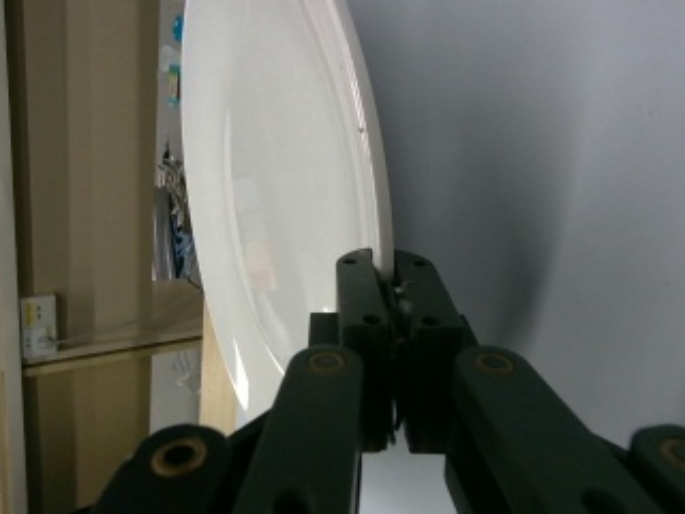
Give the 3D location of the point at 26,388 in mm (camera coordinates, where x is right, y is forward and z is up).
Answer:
(-821, 1191, -342)

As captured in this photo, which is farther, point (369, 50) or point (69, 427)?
point (69, 427)

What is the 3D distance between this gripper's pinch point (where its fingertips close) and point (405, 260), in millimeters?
8

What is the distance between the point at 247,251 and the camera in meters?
0.243

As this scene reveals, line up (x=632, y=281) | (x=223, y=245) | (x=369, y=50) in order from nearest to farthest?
(x=632, y=281), (x=369, y=50), (x=223, y=245)

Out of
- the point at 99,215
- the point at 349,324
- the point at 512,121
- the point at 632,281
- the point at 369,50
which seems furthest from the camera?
the point at 99,215

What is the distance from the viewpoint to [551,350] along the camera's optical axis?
0.390 ft

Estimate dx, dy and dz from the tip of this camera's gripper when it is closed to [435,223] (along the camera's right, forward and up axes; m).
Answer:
(0.019, 0.033, 0.017)

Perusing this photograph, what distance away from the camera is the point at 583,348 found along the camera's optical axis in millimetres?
113

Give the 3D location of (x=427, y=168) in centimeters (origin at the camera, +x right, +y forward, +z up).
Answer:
(2.7, 14.7, 2.8)

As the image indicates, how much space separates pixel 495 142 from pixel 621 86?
0.107 ft

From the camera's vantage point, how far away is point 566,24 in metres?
0.112

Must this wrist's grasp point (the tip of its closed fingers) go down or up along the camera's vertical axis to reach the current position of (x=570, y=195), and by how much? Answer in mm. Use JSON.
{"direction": "up", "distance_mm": 21}

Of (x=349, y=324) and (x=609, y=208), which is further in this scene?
(x=609, y=208)

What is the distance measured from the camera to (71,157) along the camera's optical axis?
1151mm

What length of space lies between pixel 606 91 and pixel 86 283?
1369mm

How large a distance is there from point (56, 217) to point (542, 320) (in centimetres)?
130.3

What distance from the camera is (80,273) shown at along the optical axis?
4.030 feet

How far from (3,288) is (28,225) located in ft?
0.593

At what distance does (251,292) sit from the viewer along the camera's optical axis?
0.805 ft

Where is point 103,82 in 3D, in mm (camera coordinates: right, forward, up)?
(-601, 1156, 440)

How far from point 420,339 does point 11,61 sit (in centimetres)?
130.4

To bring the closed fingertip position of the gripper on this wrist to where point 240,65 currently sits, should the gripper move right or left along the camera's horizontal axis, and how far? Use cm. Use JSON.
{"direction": "left", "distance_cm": 5.6}

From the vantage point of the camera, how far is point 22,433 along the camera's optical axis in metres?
1.205

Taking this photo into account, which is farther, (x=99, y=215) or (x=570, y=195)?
(x=99, y=215)

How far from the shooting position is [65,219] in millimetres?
1175

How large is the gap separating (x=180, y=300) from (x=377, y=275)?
1.528 metres
